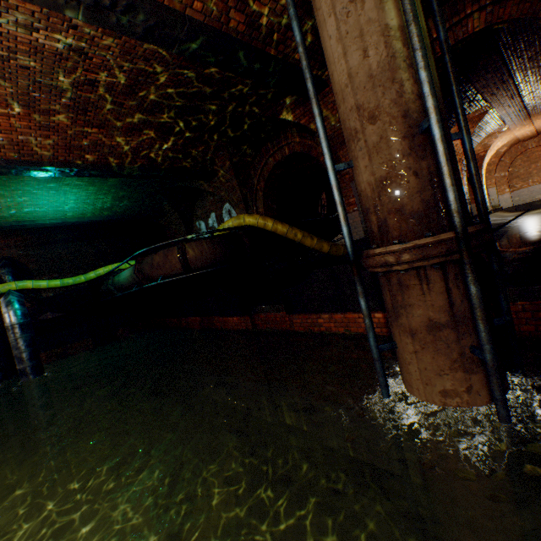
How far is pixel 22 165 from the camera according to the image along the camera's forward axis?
20.8ft

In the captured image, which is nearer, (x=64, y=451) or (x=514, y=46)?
(x=514, y=46)

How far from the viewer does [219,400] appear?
11047mm

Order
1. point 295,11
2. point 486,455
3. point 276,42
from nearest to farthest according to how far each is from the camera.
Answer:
point 486,455 < point 295,11 < point 276,42

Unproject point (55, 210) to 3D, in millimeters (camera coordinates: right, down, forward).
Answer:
(-8096, -2275, 10180)

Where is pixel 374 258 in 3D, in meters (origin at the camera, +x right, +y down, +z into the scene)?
(1.10, -0.13, 2.86)

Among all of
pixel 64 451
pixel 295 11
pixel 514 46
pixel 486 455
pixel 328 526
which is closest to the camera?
pixel 486 455

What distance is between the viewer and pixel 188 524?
6.87m

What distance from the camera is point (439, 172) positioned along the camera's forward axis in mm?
2354

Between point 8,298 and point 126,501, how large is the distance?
308 inches

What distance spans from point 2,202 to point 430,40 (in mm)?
12661

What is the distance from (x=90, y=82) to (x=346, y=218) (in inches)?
216

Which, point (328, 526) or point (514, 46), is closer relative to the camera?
point (328, 526)

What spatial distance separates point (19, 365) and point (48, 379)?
3.15 m

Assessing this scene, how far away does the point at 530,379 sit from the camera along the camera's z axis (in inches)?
155

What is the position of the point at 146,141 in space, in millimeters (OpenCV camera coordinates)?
(-3344, -3481, 7305)

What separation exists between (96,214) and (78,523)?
1057 cm

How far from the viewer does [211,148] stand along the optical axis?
862cm

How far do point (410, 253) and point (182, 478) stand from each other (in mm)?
9792

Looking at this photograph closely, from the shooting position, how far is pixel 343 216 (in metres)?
3.08

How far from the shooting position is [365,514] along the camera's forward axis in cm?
547

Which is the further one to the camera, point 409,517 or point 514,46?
point 514,46

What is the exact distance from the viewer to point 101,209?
1125 centimetres
